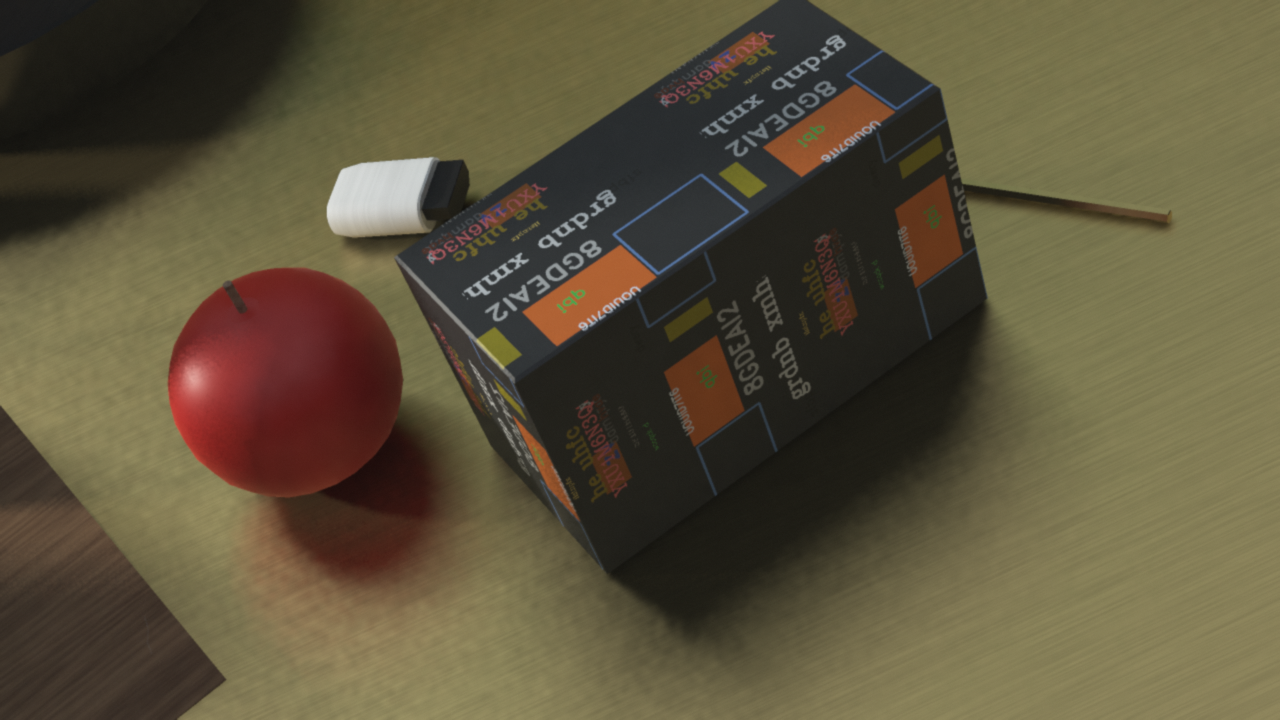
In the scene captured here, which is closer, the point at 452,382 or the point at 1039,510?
the point at 1039,510

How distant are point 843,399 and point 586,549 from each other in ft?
0.255

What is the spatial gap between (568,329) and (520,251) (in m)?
0.032

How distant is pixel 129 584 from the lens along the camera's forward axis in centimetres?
56.8

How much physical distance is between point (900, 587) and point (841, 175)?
10.0cm

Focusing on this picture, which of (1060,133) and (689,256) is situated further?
(1060,133)

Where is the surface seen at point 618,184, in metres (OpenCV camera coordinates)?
(-0.005, -0.043, 0.506)

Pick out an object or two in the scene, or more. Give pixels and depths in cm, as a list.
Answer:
- box [703, 274]: 48.6 cm

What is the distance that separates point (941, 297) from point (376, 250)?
0.186 m

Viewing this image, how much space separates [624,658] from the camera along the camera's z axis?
506 mm

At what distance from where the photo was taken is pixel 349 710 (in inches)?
20.43

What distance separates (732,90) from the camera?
518 millimetres

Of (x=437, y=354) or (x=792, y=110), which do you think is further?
(x=437, y=354)

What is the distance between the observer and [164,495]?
1.931 feet

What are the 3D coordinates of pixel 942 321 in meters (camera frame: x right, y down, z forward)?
(0.080, -0.010, 0.545)

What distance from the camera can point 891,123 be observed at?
0.495 meters

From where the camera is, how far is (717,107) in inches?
20.27

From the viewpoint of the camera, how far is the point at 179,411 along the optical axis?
0.546 m
